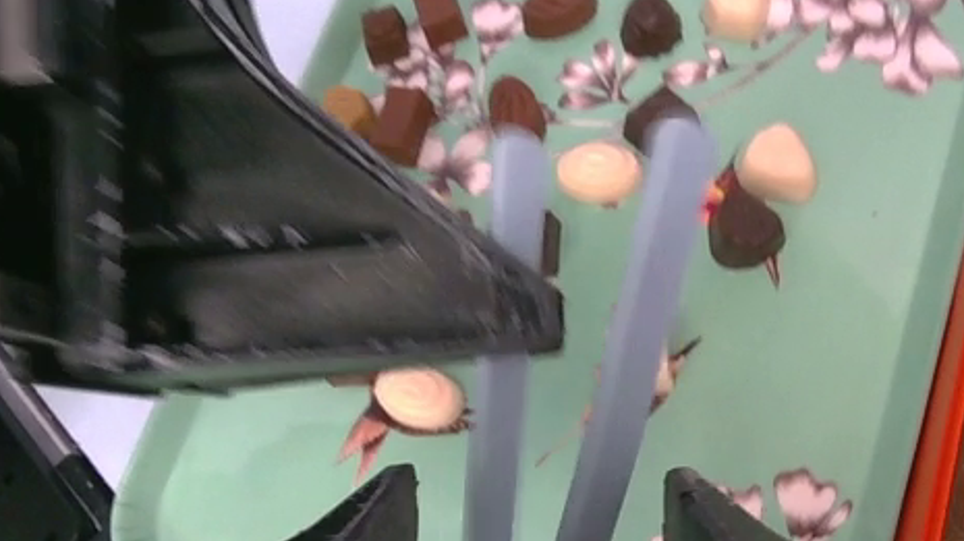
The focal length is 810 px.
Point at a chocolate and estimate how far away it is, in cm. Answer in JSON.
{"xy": [651, 25], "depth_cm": 36.4}
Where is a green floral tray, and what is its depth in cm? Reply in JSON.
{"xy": [795, 399], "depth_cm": 32.2}
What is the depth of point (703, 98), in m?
0.364
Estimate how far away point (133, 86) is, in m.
0.148
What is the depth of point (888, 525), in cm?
29.1
